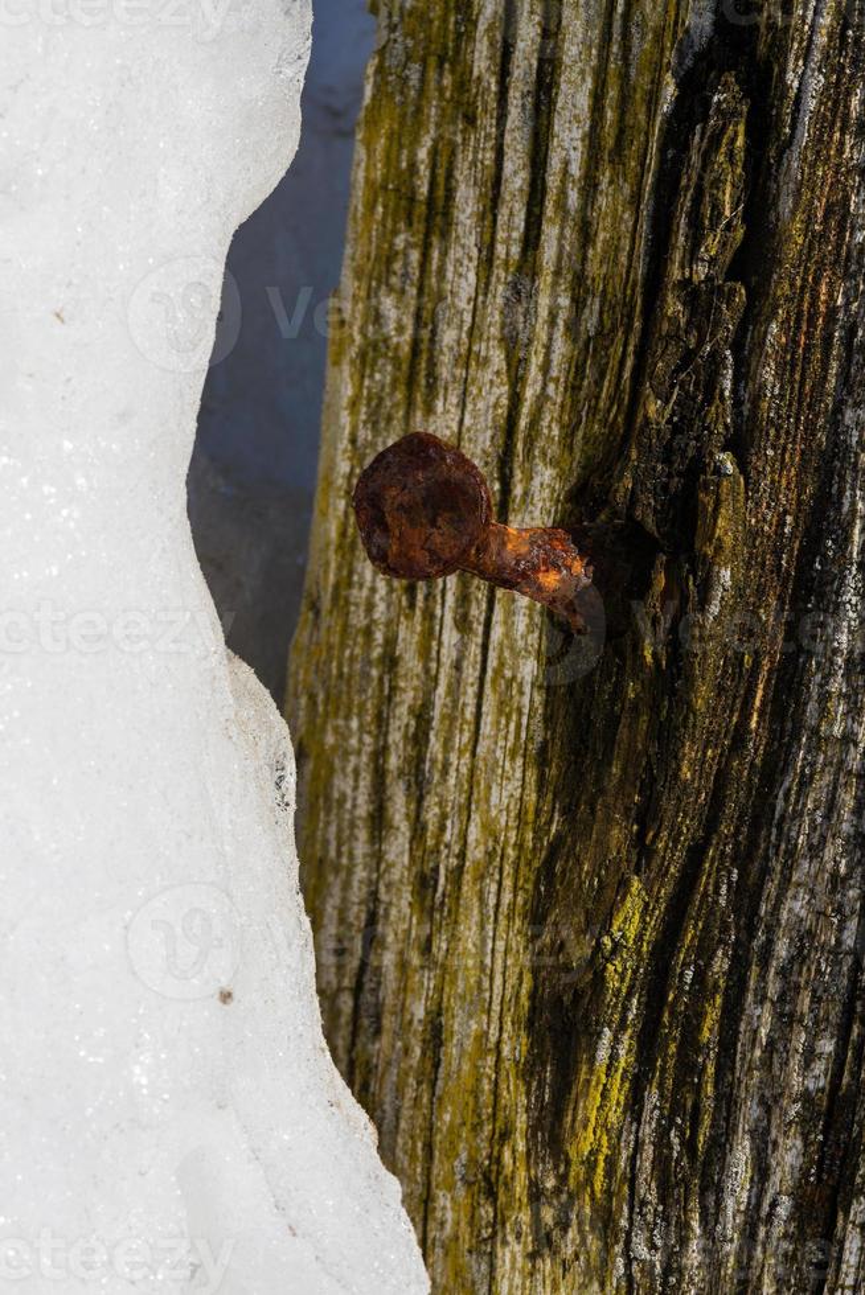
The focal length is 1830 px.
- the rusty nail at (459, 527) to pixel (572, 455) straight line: 3.0cm.
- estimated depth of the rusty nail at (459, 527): 19.2cm.
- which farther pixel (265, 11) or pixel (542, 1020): Pixel (542, 1020).
